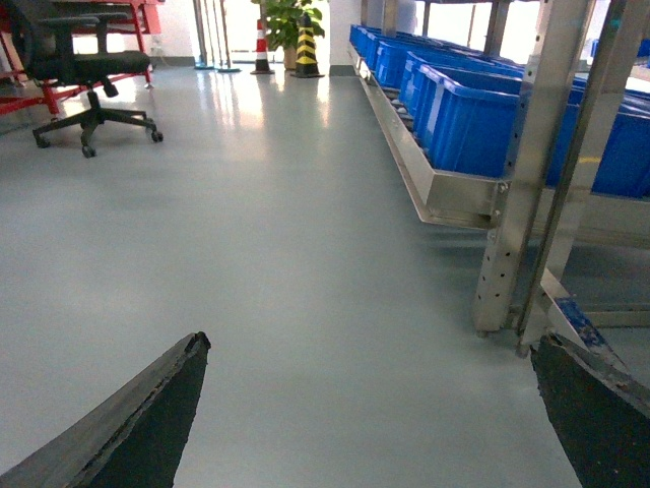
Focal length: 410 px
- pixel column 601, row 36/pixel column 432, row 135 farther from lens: pixel column 432, row 135
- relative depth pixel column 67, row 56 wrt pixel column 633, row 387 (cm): 178
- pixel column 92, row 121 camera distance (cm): 215
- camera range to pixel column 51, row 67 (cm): 192
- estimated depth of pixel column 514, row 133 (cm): 70
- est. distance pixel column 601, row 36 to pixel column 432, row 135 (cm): 35
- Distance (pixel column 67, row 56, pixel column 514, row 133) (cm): 205
